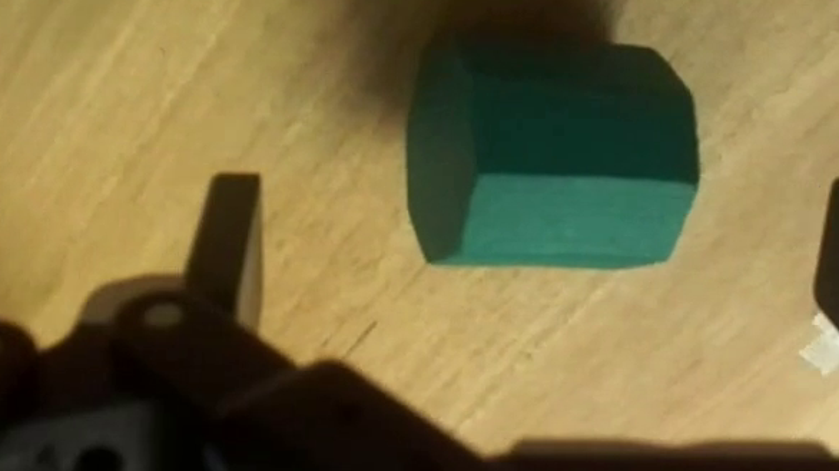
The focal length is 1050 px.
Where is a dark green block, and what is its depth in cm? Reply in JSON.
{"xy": [569, 199], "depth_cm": 16.3}
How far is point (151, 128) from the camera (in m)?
0.188
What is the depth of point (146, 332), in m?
0.112
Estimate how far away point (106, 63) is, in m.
0.180
